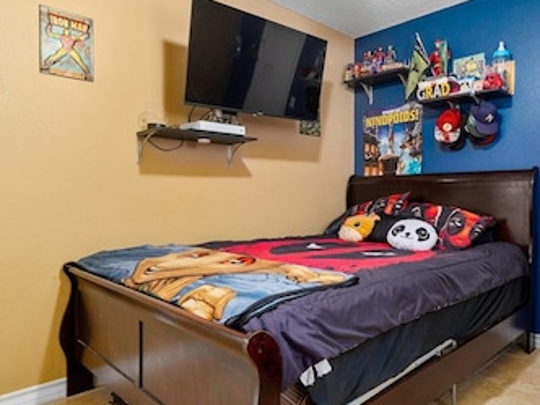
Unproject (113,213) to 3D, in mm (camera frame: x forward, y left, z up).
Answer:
(2617, 852, -63)

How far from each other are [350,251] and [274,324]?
1343 millimetres

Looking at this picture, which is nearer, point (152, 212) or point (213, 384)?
point (213, 384)

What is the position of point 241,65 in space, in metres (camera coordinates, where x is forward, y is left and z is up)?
(2.76, 0.15, 0.89)

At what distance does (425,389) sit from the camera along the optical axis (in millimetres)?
1631

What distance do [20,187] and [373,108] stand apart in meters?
2.64

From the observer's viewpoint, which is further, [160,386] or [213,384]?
[160,386]

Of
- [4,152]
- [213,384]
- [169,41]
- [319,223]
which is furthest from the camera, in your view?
[319,223]

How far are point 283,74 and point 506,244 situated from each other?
1.93m

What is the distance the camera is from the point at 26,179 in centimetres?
238

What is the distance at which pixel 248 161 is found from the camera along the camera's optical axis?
316 centimetres

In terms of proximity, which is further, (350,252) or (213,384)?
(350,252)

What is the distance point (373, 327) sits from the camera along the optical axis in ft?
4.45

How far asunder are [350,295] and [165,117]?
6.26ft

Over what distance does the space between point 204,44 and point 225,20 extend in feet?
0.71

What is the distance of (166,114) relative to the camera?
281cm

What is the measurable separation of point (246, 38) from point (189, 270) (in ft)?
5.58

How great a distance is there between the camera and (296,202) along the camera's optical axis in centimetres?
345

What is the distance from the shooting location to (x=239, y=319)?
3.92 ft

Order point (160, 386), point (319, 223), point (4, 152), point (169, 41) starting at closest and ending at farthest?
point (160, 386) → point (4, 152) → point (169, 41) → point (319, 223)

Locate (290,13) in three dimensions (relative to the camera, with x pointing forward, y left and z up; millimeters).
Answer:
(3384, -196, 1542)

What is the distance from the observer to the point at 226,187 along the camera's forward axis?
10.1ft

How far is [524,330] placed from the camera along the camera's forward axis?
2.42 metres
